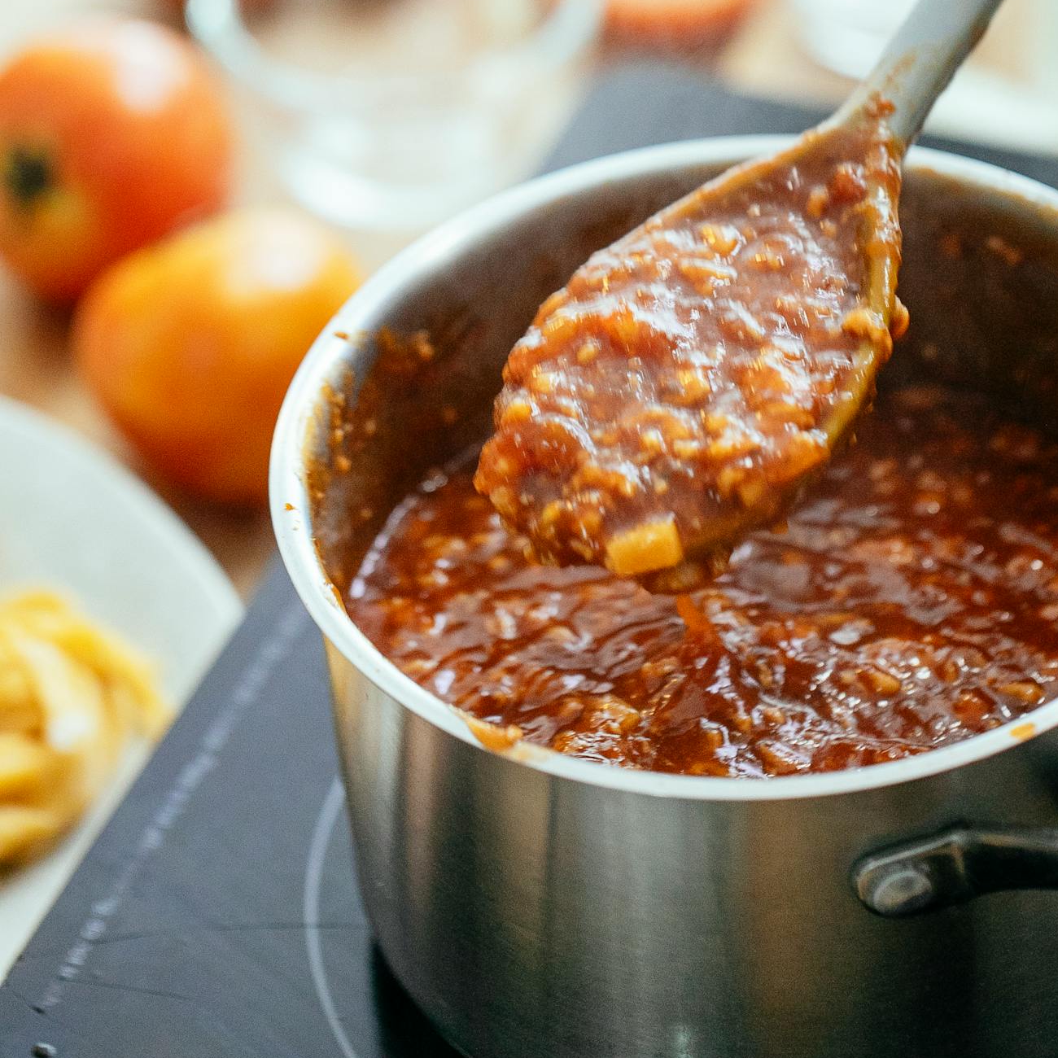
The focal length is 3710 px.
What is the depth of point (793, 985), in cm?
57.7
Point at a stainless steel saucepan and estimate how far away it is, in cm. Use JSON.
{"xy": [806, 870], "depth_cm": 56.3}
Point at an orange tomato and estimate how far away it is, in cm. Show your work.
Position in the image: (212, 343)
Edges: (144, 452), (291, 209)
Apparent span = √((291 − 144)² + (452 − 209)²) = 284 px
Physical span ≈ 6.1 cm
Distance from the camera = focal length × physical span / apparent span = 3710 × 6.1 / 284 = 79.7 cm
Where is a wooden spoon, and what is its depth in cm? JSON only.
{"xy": [816, 220], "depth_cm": 64.6}
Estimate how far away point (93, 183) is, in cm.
84.3
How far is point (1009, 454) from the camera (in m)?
0.695
